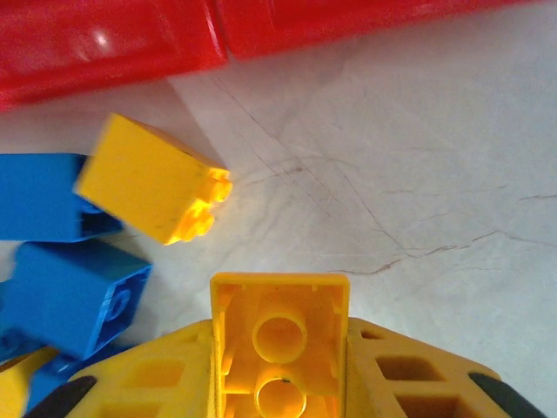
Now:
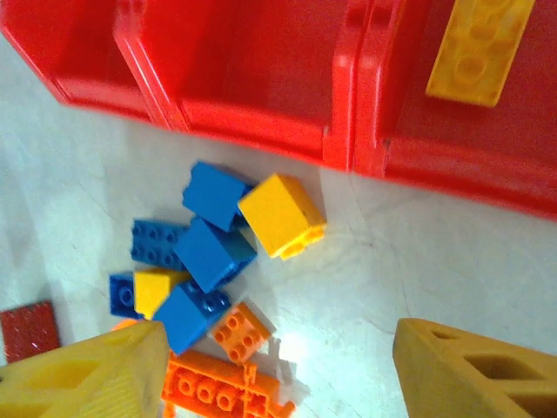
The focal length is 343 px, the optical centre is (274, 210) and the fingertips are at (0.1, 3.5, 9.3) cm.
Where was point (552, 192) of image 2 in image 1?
out of view
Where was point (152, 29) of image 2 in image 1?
out of view
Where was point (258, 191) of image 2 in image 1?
[99, 152]
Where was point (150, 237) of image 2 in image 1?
out of view
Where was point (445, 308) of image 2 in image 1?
[425, 203]
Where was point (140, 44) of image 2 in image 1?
out of view
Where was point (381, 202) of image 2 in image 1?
[286, 106]
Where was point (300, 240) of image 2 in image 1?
[201, 200]
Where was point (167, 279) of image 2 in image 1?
[14, 372]
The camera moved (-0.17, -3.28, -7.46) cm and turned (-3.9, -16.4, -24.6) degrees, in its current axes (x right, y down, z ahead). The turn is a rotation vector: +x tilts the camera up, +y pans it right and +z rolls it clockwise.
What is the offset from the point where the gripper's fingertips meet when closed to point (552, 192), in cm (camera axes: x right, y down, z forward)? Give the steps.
Match in image 1: out of view, so can't triangulate
Depth by eye: about 14.3 cm
Right of the camera = (x - centre x) * depth / focal length = (552 - 274) * 14.3 / 343 = 11.6 cm
Down from the camera = (y - centre y) * depth / focal length = (192 - 210) * 14.3 / 343 = -0.8 cm
From the fingertips = (right, down, depth) - fingertips = (11.6, -0.8, 14.3) - (0.1, 3.5, 9.3) = (11.5, -4.3, 5.0) cm
Between the fingers? no
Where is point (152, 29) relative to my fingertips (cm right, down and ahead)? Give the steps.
Match in image 1: out of view, so can't triangulate
Depth by eye: about 17.8 cm
Right of the camera = (x - centre x) * depth / focal length = (152 - 274) * 17.8 / 343 = -6.3 cm
Down from the camera = (y - centre y) * depth / focal length = (29 - 210) * 17.8 / 343 = -9.4 cm
From the fingertips = (right, down, depth) - fingertips = (-6.3, -9.4, 17.8) - (0.1, 3.5, 9.3) = (-6.4, -12.9, 8.5) cm
Between the fingers? no
